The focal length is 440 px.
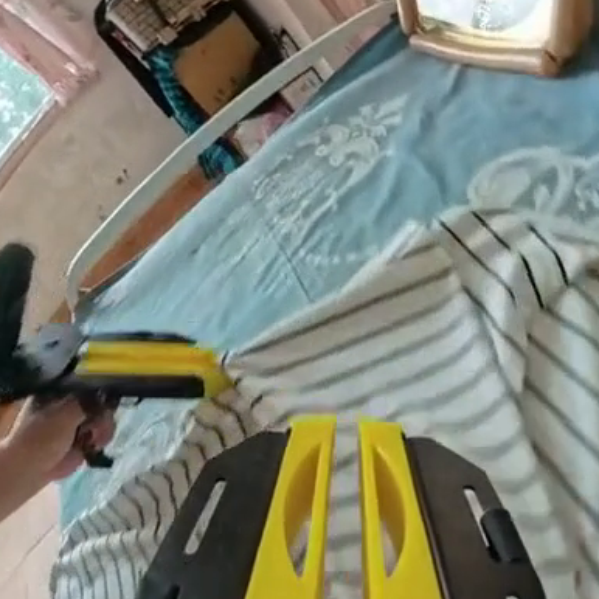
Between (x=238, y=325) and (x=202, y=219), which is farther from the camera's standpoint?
(x=202, y=219)

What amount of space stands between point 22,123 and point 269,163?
301.3cm

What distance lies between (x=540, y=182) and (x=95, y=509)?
64.2cm

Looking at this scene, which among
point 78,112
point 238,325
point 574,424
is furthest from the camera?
point 78,112

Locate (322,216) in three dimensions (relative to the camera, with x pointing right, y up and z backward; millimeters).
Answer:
(30, 119, -631)

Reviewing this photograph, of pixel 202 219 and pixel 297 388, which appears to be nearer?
pixel 297 388

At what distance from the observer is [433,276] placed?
40.9cm

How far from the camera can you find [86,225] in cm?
332.4

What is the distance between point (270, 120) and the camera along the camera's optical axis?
2.365 meters

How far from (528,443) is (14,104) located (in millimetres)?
3741

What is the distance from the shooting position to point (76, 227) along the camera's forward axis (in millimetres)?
3306

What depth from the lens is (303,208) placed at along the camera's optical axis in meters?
0.679

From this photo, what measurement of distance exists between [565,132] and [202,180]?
3.026m

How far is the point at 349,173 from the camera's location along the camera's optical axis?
0.670m

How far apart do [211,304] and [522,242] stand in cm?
44.9

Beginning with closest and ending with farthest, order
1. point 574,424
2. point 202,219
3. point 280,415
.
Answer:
point 574,424 → point 280,415 → point 202,219

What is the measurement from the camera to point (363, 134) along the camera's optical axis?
0.733m

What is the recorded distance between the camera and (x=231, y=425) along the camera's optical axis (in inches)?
16.85

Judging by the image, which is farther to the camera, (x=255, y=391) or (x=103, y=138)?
(x=103, y=138)

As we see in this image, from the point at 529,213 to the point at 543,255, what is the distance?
83 mm

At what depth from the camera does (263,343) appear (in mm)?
467

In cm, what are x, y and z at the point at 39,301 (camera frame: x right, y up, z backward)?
(-222.2, 10.2, -347.2)

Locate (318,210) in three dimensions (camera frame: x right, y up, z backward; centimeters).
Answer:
(2.6, 13.1, -64.9)
